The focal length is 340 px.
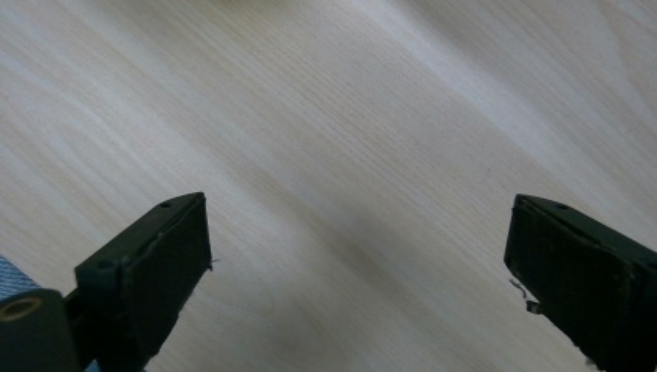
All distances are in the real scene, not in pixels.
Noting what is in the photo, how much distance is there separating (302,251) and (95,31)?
0.455 ft

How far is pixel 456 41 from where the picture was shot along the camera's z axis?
0.483 ft

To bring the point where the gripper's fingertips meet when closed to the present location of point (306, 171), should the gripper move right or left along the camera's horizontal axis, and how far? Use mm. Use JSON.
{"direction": "left", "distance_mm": 19}

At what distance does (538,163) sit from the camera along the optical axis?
149mm

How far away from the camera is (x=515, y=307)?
0.15 m

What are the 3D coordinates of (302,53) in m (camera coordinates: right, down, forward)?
(-0.011, -0.059, 0.150)

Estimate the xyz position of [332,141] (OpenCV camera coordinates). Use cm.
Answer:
(0.2, -2.0, 15.2)

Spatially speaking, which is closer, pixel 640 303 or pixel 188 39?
pixel 640 303

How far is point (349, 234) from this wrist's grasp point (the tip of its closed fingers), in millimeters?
45

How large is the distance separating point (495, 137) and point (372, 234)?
0.229 feet

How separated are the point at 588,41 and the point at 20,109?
25.8 cm

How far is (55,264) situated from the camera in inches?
6.33

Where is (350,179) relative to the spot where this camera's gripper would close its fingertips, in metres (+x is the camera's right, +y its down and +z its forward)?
(0.002, -0.010, 0.040)

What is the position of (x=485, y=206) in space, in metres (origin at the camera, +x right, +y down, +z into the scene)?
(0.071, 0.010, 0.151)

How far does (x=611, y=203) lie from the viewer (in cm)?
14.9

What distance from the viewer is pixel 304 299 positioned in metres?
0.16

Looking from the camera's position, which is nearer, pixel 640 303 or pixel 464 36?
pixel 640 303

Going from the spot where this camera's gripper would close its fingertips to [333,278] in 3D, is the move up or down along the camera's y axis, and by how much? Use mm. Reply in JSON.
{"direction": "down", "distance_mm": 36}

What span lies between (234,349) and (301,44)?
14.5 cm

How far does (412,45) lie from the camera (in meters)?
0.15

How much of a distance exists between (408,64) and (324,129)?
4.7cm

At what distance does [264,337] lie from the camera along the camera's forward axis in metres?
0.16

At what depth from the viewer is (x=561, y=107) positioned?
147 millimetres

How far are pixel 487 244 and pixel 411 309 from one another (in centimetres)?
4.6

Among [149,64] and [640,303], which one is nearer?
[640,303]
